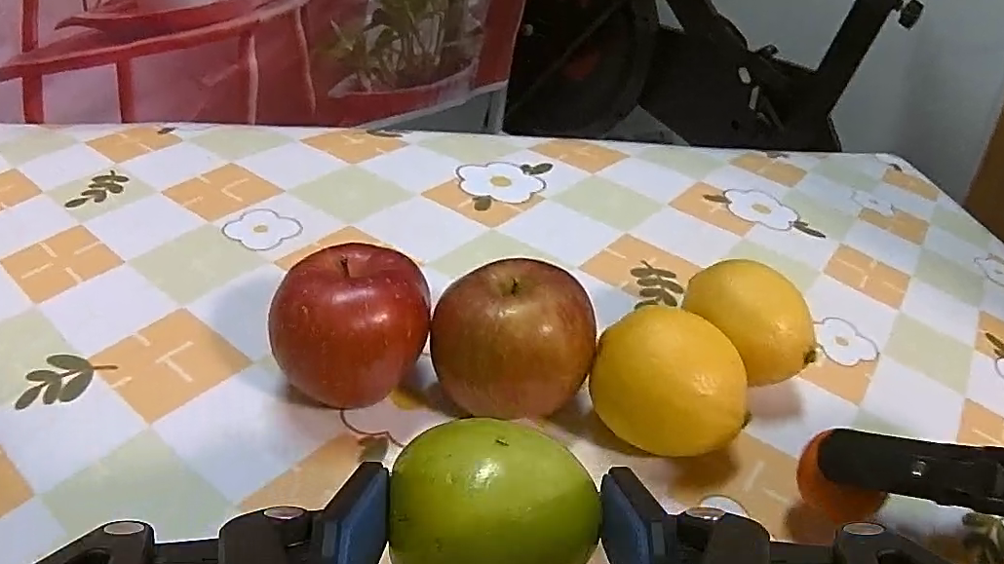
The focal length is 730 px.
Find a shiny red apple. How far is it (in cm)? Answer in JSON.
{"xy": [351, 307], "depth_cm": 25.7}
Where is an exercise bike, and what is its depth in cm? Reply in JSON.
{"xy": [590, 39], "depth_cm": 136.1}
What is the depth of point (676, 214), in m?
0.46
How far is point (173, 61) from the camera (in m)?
0.83
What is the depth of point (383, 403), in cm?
29.6
